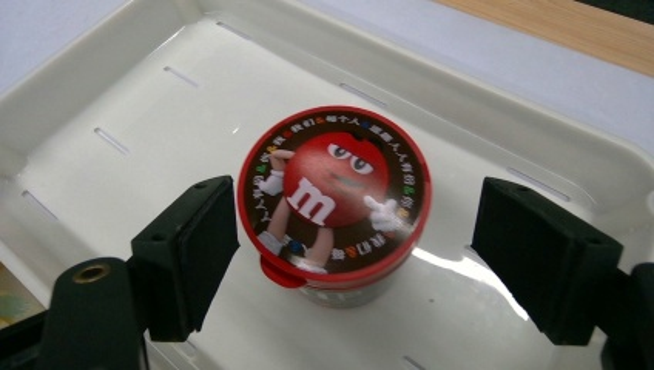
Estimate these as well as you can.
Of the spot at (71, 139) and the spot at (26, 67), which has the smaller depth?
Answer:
The spot at (71, 139).
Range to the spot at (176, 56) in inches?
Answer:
9.5 inches.
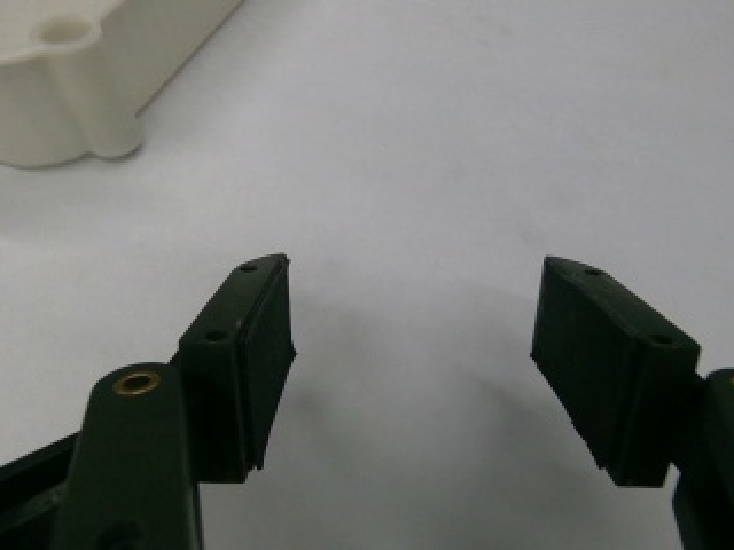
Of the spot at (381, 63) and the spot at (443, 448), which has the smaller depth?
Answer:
The spot at (443, 448).
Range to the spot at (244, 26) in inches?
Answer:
7.9 inches.
